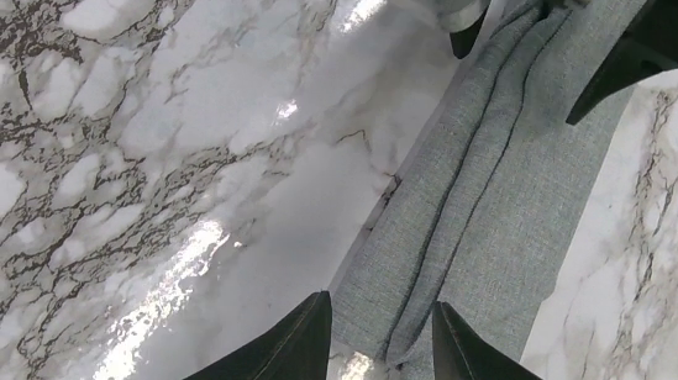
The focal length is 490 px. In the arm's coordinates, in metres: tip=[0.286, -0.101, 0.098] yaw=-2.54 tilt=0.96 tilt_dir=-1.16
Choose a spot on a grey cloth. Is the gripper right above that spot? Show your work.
Grey cloth: at (473, 233)
Going straight down, the gripper lands at: (341, 302)
Gap right in the picture ≈ 0.061 m
Gap up in the picture ≈ 0.032 m
Picture right, in the arm's axes = (cos(yaw), sin(yaw)) = (cos(-2.54), sin(-2.54)) = (-0.824, -0.566)
Picture up, in the arm's axes = (-sin(yaw), cos(yaw)) = (0.566, -0.824)
Move = gap right × picture right + gap up × picture up = 0.061 × (-0.824, -0.566) + 0.032 × (0.566, -0.824) = (-0.032, -0.061) m
Target = tip + move = (0.286, -0.101) + (-0.032, -0.061) = (0.254, -0.162) m
Distance to move = √((-0.032)² + (-0.061)²) = 0.069 m
Lined up (within 0.02 m)? 0.069 ≥ 0.02, so no
